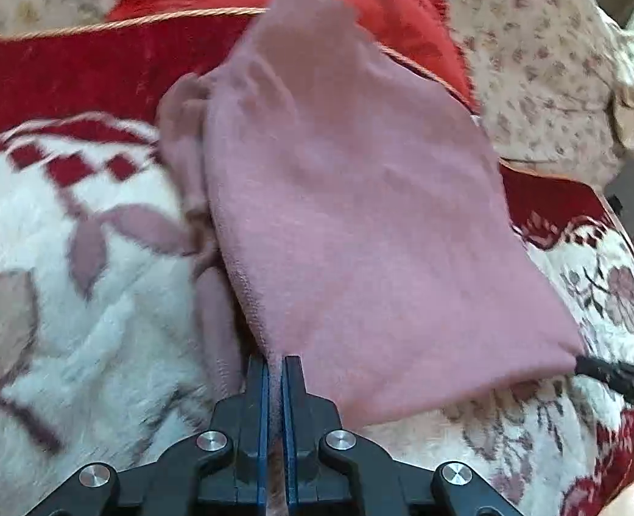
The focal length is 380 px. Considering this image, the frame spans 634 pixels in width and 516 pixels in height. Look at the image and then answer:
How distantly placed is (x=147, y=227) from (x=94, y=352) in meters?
0.072

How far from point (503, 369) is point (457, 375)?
58mm

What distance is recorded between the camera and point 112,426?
0.112 m

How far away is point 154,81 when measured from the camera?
218 millimetres

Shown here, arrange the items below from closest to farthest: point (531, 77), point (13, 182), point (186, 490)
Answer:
point (186, 490), point (13, 182), point (531, 77)

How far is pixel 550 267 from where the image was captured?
0.537m

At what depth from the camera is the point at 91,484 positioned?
0.055 meters

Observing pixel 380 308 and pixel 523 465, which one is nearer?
pixel 380 308

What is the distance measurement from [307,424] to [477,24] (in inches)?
23.79

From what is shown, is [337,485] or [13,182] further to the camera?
[13,182]

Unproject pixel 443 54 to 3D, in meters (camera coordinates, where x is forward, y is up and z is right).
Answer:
(0.336, 0.211, 0.136)

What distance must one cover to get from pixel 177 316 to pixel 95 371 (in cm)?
4.4

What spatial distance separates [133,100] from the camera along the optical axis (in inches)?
8.38

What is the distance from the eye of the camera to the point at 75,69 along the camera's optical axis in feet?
0.654

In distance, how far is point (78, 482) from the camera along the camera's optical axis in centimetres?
5.4

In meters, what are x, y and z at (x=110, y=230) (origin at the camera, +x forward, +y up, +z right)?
(0.160, 0.014, -0.098)

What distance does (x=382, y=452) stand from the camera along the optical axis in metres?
0.075

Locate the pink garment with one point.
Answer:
[361,223]
